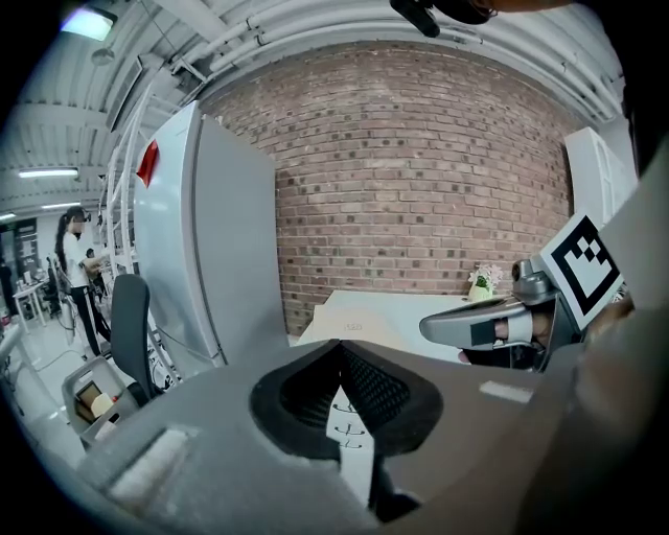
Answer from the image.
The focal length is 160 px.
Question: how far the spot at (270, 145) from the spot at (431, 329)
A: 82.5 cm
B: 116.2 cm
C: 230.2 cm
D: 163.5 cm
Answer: B

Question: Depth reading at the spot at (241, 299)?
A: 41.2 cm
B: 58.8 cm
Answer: B

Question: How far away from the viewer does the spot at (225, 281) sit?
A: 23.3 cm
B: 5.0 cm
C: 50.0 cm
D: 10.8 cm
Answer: C

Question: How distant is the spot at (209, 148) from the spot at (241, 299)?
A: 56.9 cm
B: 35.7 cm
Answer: A

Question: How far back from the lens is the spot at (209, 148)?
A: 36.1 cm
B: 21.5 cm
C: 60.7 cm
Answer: A

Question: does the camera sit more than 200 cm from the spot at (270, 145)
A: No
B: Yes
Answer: A

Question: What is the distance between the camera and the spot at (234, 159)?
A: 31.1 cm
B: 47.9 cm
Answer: B

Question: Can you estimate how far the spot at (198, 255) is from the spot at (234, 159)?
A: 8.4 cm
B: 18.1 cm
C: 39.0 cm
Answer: C

